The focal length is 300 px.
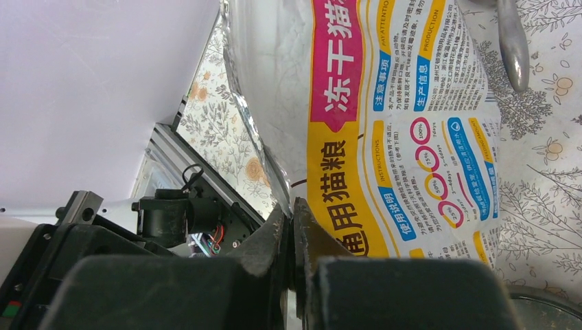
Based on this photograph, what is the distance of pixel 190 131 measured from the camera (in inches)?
24.64

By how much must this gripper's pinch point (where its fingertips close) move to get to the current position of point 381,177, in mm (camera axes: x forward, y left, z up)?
(29, -54, 13)

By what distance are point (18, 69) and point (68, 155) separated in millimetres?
186

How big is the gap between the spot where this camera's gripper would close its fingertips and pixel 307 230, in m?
0.051

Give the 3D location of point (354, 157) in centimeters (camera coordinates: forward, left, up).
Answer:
(17.1, -3.5, 0.6)

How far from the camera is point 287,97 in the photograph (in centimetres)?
14.7

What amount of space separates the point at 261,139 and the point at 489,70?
29.1 cm

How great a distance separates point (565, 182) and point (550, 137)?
1.69 inches

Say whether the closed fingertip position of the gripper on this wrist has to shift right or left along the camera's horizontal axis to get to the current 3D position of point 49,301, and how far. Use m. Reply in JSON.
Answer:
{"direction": "left", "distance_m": 0.093}

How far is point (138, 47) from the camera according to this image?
1.987ft

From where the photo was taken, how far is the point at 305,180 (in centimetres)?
15.4

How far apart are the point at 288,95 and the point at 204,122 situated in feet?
1.600

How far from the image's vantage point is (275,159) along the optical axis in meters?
0.139

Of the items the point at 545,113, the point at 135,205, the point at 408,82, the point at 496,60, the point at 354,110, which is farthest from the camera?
the point at 135,205

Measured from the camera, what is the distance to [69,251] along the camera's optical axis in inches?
4.64

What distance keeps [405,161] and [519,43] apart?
201mm

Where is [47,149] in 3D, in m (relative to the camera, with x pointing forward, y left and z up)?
(0.588, 0.495, 0.038)

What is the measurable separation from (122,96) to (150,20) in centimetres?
17.0

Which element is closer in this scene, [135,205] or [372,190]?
[372,190]

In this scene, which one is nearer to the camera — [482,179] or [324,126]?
[324,126]

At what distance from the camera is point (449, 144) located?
0.205 meters

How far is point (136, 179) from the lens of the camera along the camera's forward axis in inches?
29.66

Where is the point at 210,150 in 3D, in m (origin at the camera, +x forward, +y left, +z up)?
(0.580, 0.163, 0.034)

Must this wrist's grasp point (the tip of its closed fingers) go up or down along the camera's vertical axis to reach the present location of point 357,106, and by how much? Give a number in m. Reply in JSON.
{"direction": "up", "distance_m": 0.054}

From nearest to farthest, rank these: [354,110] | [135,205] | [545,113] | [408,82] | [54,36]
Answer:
[354,110], [408,82], [545,113], [135,205], [54,36]

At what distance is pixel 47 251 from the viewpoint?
0.117m

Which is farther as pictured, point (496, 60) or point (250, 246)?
point (496, 60)
